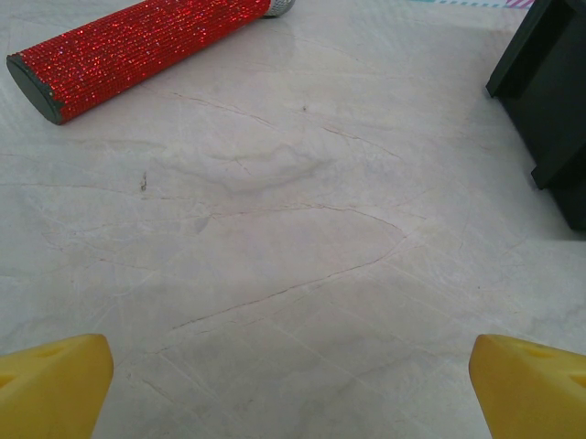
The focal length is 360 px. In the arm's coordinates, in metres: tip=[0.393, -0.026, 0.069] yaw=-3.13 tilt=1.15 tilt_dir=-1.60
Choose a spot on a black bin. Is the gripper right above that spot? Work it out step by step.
Black bin: pixel (549, 82)
Where the gripper would land: (277, 404)
Gap right in the picture ≈ 0.156 m
Gap up in the picture ≈ 0.165 m
Picture right, in the arm's axes = (cos(yaw), sin(yaw)) = (cos(-3.13), sin(-3.13)) = (-1.000, -0.012)
Picture up, in the arm's axes = (-sin(yaw), cos(yaw)) = (0.012, -1.000)
Move = gap right × picture right + gap up × picture up = 0.156 × (-1.000, -0.012) + 0.165 × (0.012, -1.000) = (-0.154, -0.167) m
Goal = tip + move = (0.393, -0.026) + (-0.154, -0.167) = (0.239, -0.193) m
Distance to move = √((-0.154)² + (-0.167)²) = 0.227 m
Lined up (within 0.02 m)? 0.227 ≥ 0.02, so no
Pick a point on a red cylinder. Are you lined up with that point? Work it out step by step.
Red cylinder: pixel (138, 41)
Where the gripper would land: (277, 404)
Gap right in the picture ≈ -0.091 m
Gap up in the picture ≈ 0.191 m
Picture right, in the arm's axes = (cos(yaw), sin(yaw)) = (cos(-3.13), sin(-3.13)) = (-1.000, -0.012)
Picture up, in the arm's axes = (-sin(yaw), cos(yaw)) = (0.012, -1.000)
Move = gap right × picture right + gap up × picture up = -0.091 × (-1.000, -0.012) + 0.191 × (0.012, -1.000) = (0.093, -0.190) m
Goal = tip + move = (0.393, -0.026) + (0.093, -0.190) = (0.486, -0.216) m
Distance to move = √(0.093² + (-0.190)²) = 0.212 m
Lined up (within 0.02 m)? 0.212 ≥ 0.02, so no
